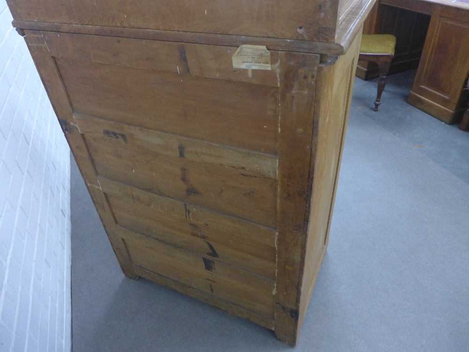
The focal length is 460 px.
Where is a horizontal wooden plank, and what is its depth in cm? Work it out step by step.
Pixel: (192, 36)
Edge pixels: (11, 22), (346, 48)
Size in pixels = √((346 − 11)² + (48 − 22)²) = 336 px
Real size ≈ 99.4 cm
Depth = focal length × real size / size in pixels = 460 × 99.4 / 336 = 136.1 cm
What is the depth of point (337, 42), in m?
1.27
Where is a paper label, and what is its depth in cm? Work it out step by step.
Pixel: (252, 57)
Edge pixels: (232, 57), (269, 58)
Size in pixels = √((269 − 232)² + (58 − 57)²) = 37 px
Real size ≈ 10.8 cm
Depth = focal length × real size / size in pixels = 460 × 10.8 / 37 = 134.3 cm
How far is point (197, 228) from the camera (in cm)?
179.6
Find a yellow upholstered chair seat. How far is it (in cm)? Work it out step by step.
Pixel: (378, 44)
Edge pixels: (359, 45), (395, 43)
Size in pixels = √((395 − 359)² + (45 − 43)²) = 36 px
Real size ≈ 25.3 cm
Depth = focal length × real size / size in pixels = 460 × 25.3 / 36 = 323.3 cm
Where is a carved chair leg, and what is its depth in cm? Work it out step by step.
Pixel: (382, 82)
Edge pixels: (375, 110), (386, 61)
Size in pixels = √((386 − 375)² + (110 − 61)²) = 50 px
Real size ≈ 35.2 cm
Depth = focal length × real size / size in pixels = 460 × 35.2 / 50 = 323.8 cm
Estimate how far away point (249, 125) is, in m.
1.46
